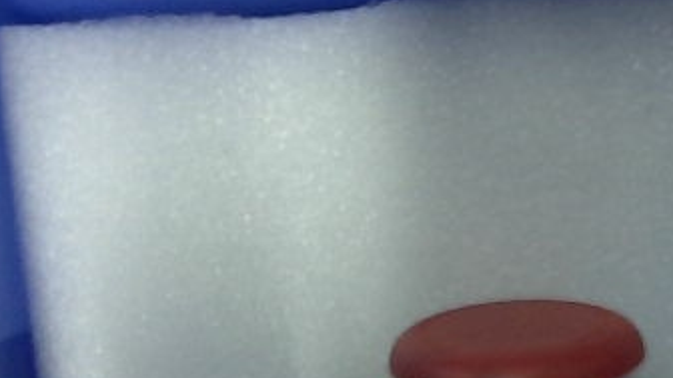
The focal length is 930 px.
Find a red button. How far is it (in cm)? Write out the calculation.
Position in the image: (509, 353)
Edge pixels: (391, 355), (643, 355)
Size in pixels = 643 - 391 = 252 px
Physical size ≈ 3.9 cm
Depth = focal length · physical size / size in pixels = 930 · 3.9 / 252 = 14.4 cm
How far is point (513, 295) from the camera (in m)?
0.162
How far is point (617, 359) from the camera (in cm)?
13.8
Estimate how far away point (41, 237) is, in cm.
16.1
